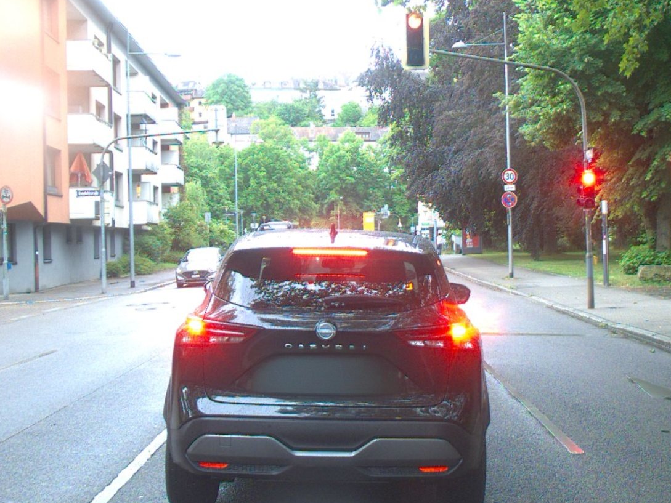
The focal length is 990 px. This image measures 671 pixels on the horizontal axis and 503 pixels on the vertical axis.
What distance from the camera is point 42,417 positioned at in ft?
30.5

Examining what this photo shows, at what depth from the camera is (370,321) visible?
16.9ft

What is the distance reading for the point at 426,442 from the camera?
16.6ft

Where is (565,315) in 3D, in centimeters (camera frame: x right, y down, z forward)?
(505, 134, 2172)

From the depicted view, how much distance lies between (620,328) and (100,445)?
1321 centimetres

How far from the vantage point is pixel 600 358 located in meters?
13.8

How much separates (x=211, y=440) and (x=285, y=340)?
61 cm

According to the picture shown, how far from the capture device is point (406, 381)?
5.09 meters

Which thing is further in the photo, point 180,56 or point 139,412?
point 180,56

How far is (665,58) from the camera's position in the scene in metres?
31.8

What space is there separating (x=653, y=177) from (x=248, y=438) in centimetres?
3091

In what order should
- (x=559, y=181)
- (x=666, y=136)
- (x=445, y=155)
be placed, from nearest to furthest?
(x=666, y=136) < (x=559, y=181) < (x=445, y=155)

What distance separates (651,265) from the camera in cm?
2968

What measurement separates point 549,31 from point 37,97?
17.6 metres

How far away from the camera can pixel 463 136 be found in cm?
5800

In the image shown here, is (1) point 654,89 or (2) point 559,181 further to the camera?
(2) point 559,181

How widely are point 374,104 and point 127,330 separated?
47.2 m

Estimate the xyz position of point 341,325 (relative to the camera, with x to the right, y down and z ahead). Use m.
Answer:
(0.03, 0.36, 5.14)

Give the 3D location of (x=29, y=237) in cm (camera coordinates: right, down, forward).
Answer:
(-1068, -44, 3522)

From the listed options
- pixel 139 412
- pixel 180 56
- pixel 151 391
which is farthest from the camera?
pixel 180 56

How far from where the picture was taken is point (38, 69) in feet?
114

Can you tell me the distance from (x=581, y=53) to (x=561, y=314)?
41.8ft

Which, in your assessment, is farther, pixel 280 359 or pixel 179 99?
pixel 179 99
